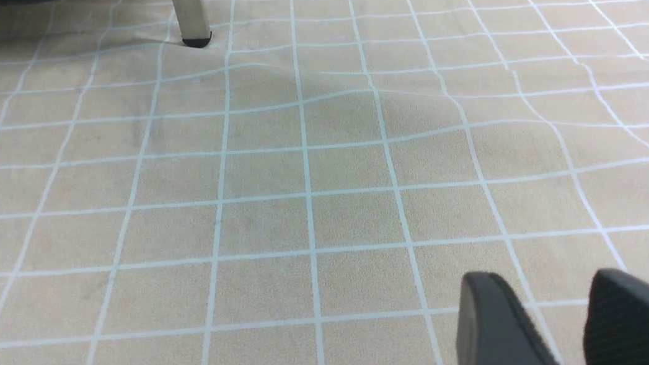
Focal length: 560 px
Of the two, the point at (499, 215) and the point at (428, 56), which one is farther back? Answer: the point at (428, 56)
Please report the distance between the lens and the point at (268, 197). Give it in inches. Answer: about 12.3 inches
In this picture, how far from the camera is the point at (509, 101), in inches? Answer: about 14.1 inches
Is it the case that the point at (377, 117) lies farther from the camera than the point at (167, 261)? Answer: yes
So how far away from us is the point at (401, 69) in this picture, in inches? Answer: about 15.6 inches
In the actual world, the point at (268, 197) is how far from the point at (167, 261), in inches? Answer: about 2.5 inches
